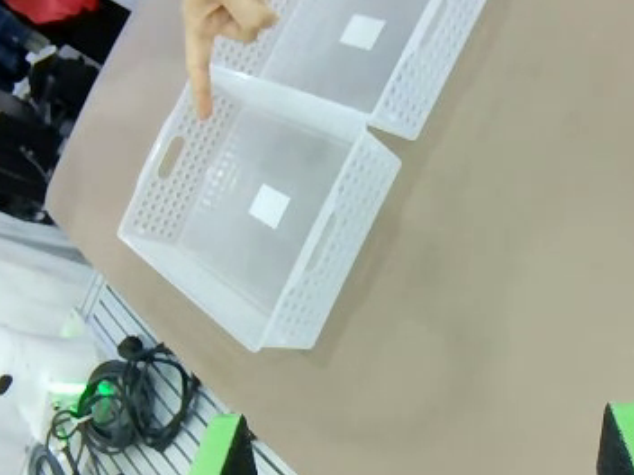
Measured in 3D, the distance from pixel <375, 207> to pixel <449, 394> is 7 inches.
The camera is separated from pixel <449, 394> by 19 inches.
Ranking pixel <289, 182> and pixel <512, 344> by depth, the farther comes out as pixel <289, 182>.
